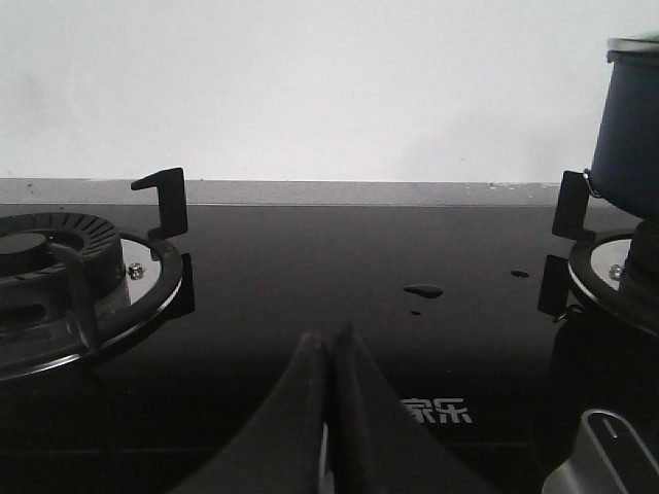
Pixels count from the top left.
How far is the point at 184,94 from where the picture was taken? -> Close to 52 centimetres.
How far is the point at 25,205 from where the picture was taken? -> Close to 47 centimetres.
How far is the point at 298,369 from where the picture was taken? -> Close to 9 centimetres.
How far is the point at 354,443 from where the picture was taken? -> Close to 7 centimetres.
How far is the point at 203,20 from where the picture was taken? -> Close to 49 centimetres.
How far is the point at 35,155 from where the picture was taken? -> Close to 54 centimetres.
